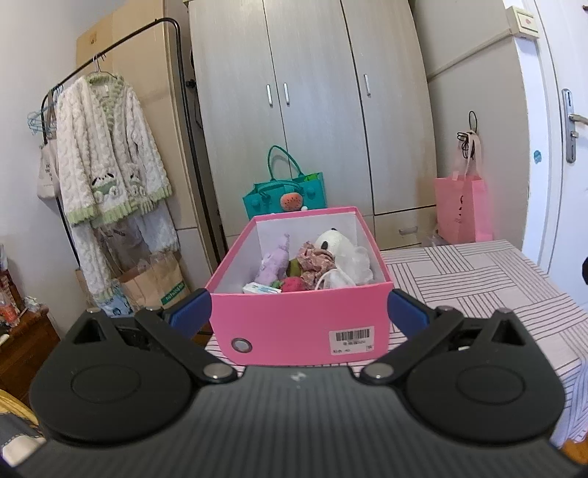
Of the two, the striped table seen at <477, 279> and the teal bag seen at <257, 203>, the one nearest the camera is the striped table.
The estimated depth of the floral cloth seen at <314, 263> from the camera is 0.418 metres.
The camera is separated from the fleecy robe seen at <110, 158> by 0.909 metres.
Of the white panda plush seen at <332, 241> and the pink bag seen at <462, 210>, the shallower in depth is the white panda plush.
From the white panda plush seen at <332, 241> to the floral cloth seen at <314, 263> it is 0.077 metres.
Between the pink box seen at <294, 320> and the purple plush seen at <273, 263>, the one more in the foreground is the pink box.
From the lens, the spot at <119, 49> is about 1.055 metres away.
